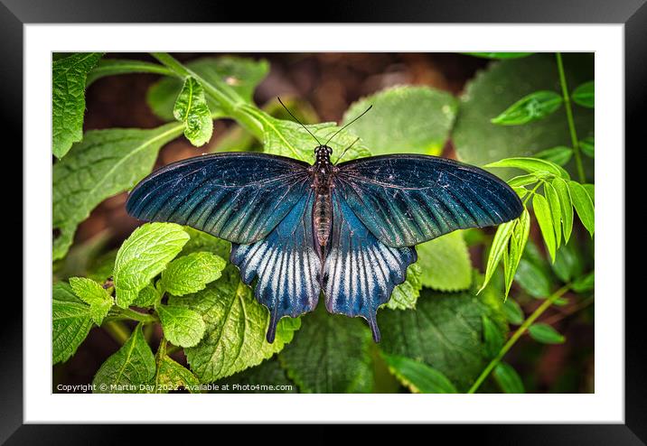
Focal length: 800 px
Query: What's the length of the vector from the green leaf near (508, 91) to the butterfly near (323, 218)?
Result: 12.8 cm
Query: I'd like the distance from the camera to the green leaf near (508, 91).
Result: 33.7 cm
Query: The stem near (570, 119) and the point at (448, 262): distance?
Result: 7.3 cm
